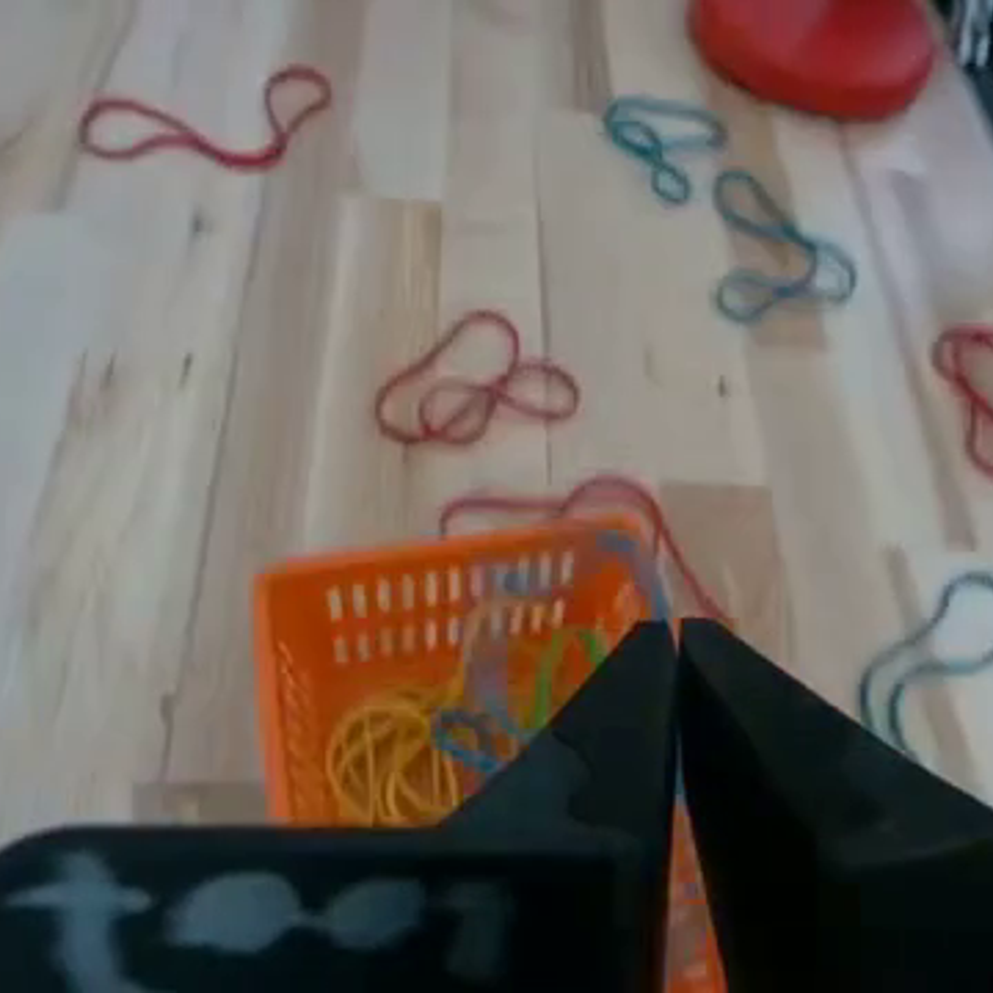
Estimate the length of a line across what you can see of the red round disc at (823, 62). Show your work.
Real size ≈ 13.8 cm
Endpoints: (704, 62), (936, 62)
Size in pixels = 936 − 704 = 232 px
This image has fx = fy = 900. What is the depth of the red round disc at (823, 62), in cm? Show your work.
Depth = focal length × real size ÷ size in pixels = 900 × 13.8 ÷ 232 = 53.5 cm
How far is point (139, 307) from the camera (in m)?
0.35
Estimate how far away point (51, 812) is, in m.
0.25
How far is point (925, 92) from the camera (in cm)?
54.3
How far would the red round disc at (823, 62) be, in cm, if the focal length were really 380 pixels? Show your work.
Depth = focal length × real size ÷ size in pixels = 380 × 13.8 ÷ 232 = 22.6 cm
